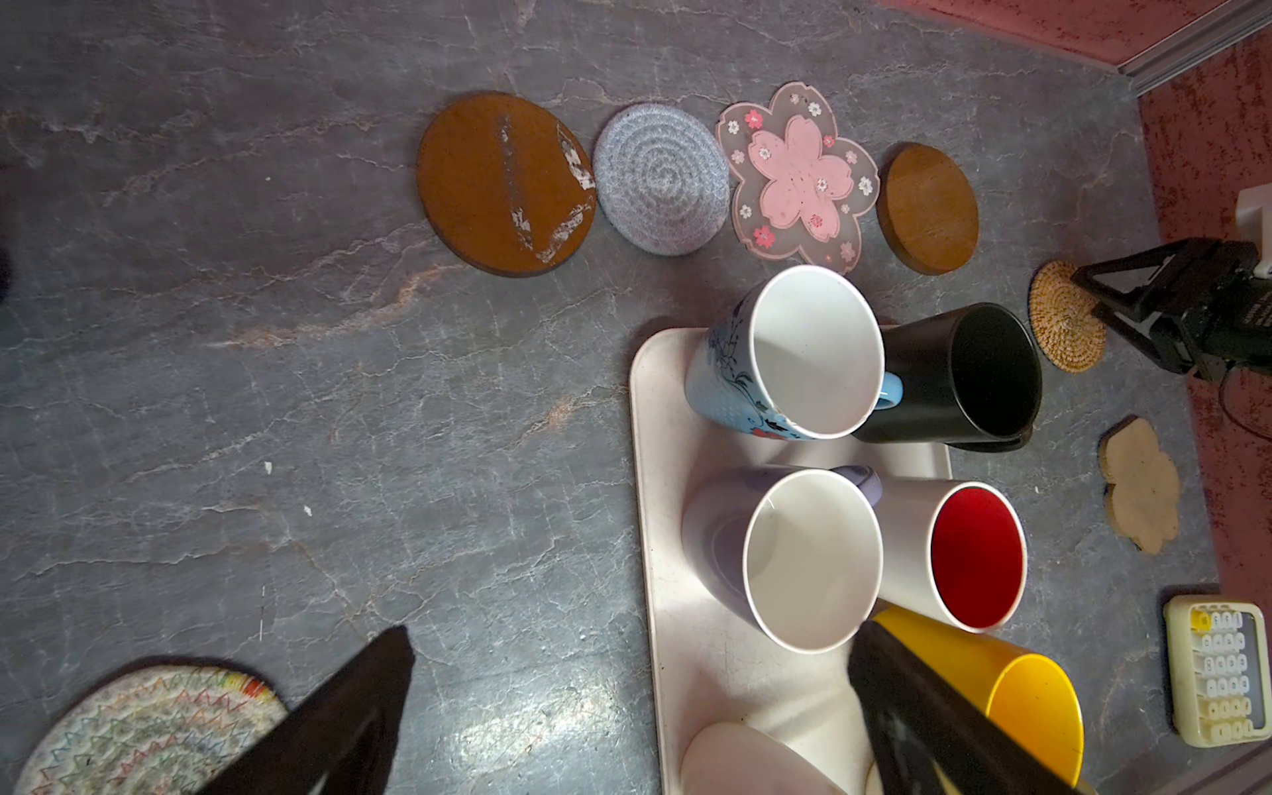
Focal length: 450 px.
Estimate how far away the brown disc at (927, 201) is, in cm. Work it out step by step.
Physical size ≈ 11.2 cm
Opposite edges: (927, 146), (927, 274)
Size in pixels = 274 - 146 = 128 px
Depth = focal length · physical size / size in pixels = 450 · 11.2 / 128 = 39.4 cm
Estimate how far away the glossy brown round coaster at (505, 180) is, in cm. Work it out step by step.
Physical size ≈ 10.9 cm
Opposite edges: (445, 244), (564, 125)
Size in pixels = √((564 - 445)² + (244 - 125)²) = 168 px
Depth = focal length · physical size / size in pixels = 450 · 10.9 / 168 = 29.2 cm
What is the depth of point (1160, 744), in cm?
42.9
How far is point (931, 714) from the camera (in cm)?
7.1
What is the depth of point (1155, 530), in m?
0.46
